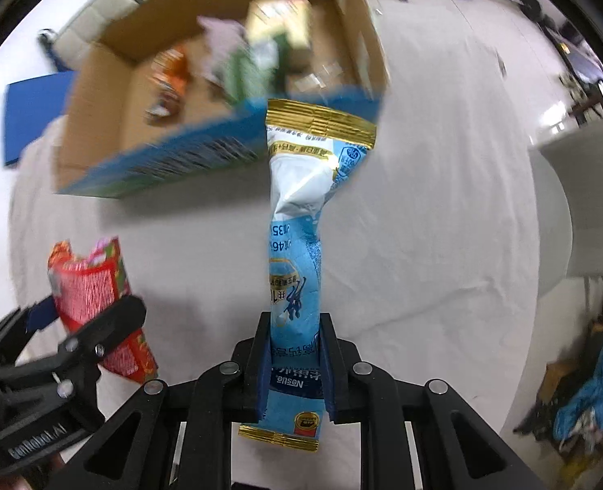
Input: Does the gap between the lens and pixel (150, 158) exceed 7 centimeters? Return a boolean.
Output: true
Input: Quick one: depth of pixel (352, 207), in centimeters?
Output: 21.0 centimeters
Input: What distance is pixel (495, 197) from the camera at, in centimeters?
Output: 18.6 centimeters
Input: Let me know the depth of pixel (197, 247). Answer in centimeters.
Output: 23.5 centimeters
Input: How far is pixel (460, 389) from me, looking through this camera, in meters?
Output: 0.192 meters
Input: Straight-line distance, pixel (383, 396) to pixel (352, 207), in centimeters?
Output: 17.0 centimeters
